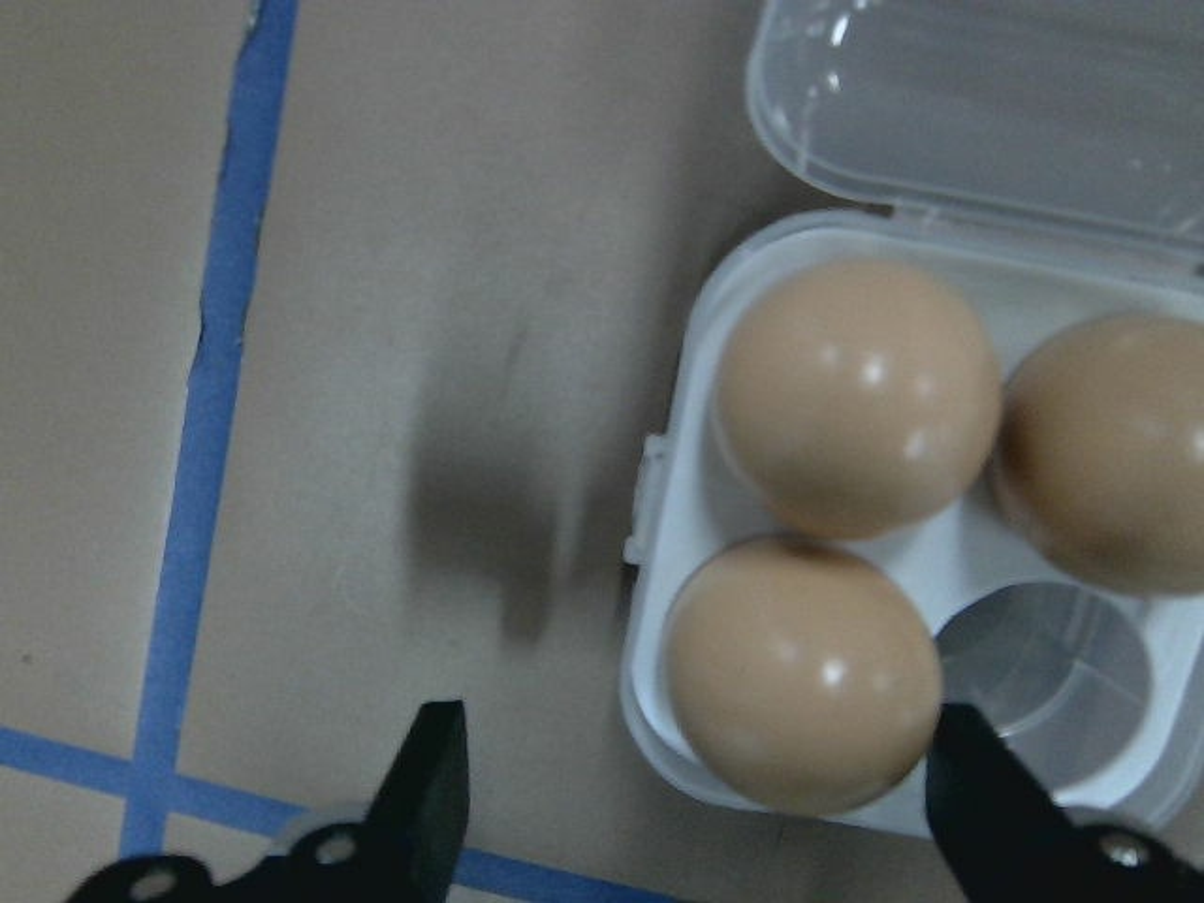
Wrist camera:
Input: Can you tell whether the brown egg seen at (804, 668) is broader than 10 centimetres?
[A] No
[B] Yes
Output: [A] No
